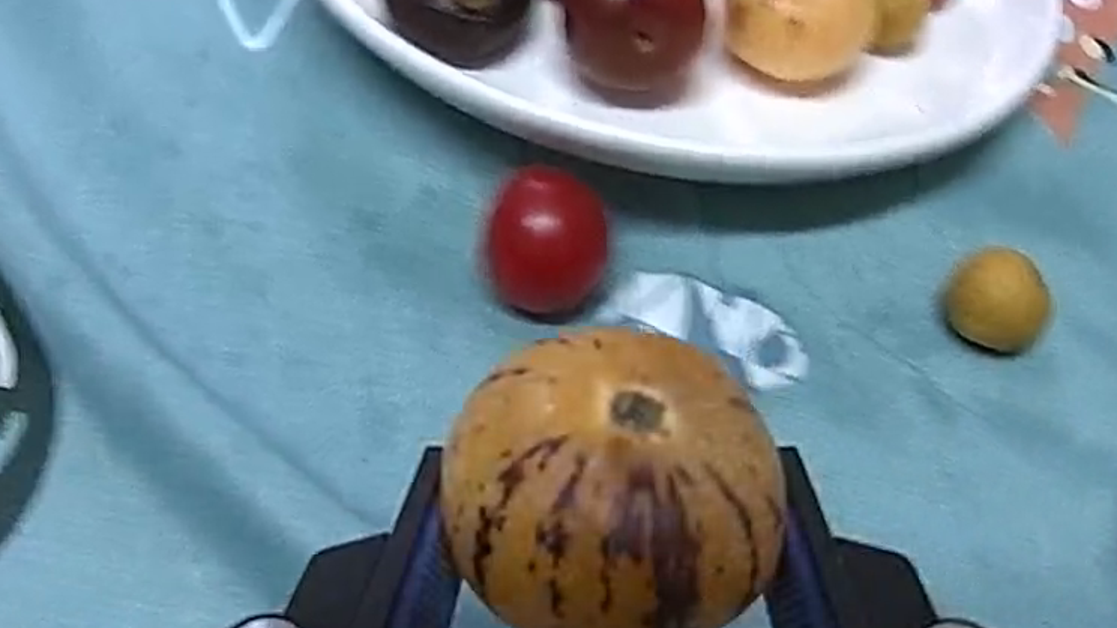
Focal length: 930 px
Input: If you scanned the image starting at its right edge, which would you reach last, the small yellow fruit near (x=994, y=299) or the red tomato near (x=548, y=239)?
Output: the red tomato
Input: Would you be wrong to say the small yellow fruit near (x=994, y=299) is in neither the centre nor the right of the picture?
Output: yes
Input: Is the x-value of the red tomato near (x=548, y=239) larger than that of the worktop near (x=128, y=123) in the image?
Output: yes
Input: If a person described the worktop near (x=128, y=123) as being to the left of the striped yellow-brown fruit near (x=611, y=492) here, did they get it right?
Output: yes
